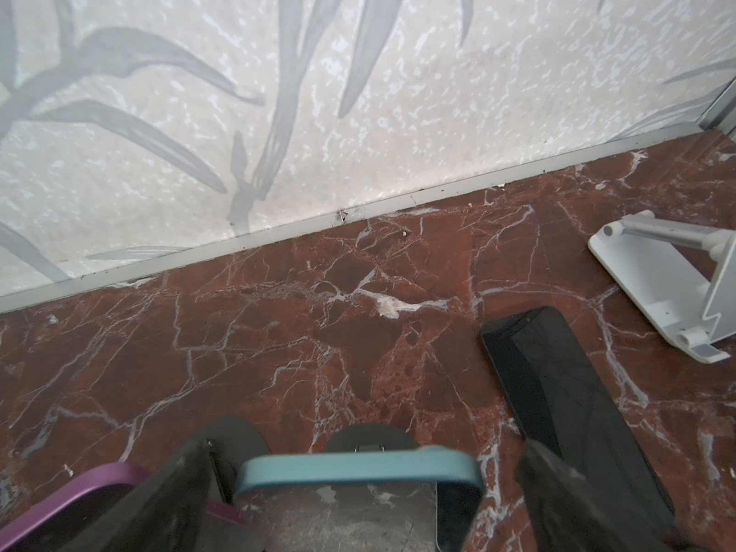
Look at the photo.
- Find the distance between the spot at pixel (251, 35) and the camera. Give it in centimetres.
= 22.2
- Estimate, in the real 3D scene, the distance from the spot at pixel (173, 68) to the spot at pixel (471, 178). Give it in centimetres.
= 30.5
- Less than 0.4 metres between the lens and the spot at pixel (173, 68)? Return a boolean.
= true
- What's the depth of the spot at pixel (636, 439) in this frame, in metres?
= 0.229
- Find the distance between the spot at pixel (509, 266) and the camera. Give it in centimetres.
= 30.2
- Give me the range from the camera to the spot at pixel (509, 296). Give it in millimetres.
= 288
